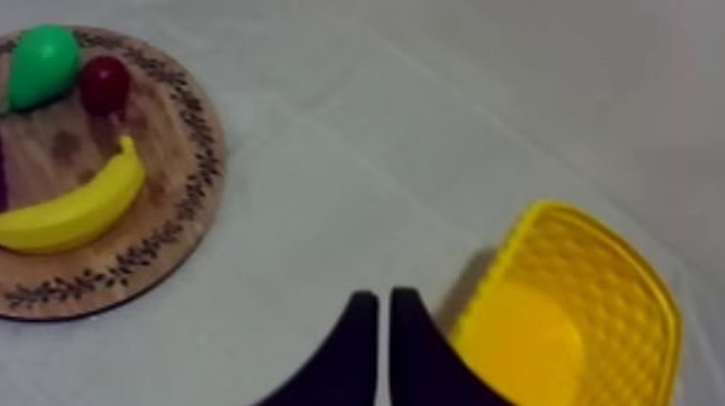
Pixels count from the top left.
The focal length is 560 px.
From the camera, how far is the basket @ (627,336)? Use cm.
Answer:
Approximately 42.3 cm.
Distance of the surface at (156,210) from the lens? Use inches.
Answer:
Roughly 15.3 in from the viewpoint.
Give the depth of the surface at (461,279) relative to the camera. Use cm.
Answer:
I'd say 47.1 cm.
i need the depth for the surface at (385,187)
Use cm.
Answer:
The depth is 50.3 cm.
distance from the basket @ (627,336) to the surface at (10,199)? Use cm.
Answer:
They're about 50.5 cm apart.
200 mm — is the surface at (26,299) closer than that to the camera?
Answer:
no
